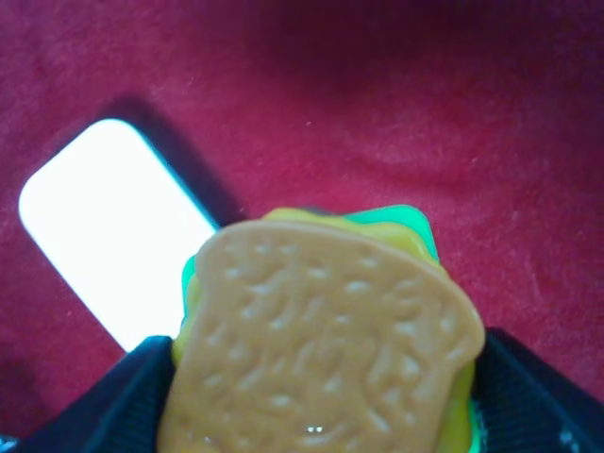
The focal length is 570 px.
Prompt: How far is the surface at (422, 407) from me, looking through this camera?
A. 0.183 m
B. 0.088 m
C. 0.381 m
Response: B

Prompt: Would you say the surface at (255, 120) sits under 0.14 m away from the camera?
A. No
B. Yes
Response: A

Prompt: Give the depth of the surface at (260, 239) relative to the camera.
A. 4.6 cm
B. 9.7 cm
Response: B

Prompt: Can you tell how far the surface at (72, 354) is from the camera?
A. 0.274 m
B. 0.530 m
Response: A

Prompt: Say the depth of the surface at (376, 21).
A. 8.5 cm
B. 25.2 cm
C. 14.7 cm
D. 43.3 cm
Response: B

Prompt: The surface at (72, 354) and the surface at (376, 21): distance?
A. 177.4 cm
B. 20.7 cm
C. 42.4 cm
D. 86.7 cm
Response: B

